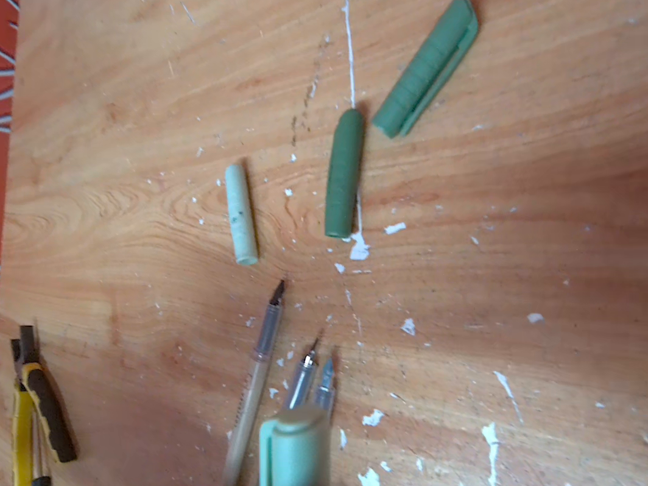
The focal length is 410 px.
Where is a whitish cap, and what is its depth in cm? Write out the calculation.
Position in the image: (242, 213)
Edges: (233, 164), (247, 265)
Size in the image = sqrt((247 - 233)^2 + (265 - 164)^2) = 102 px
True size: about 6.1 cm
Depth = focal length * true size / size in the image = 410 * 6.1 / 102 = 24.5 cm
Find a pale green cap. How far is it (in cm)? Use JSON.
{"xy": [296, 438], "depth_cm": 8.4}
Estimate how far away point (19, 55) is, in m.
0.554
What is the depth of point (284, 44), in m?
0.245
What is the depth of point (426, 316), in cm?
18.1
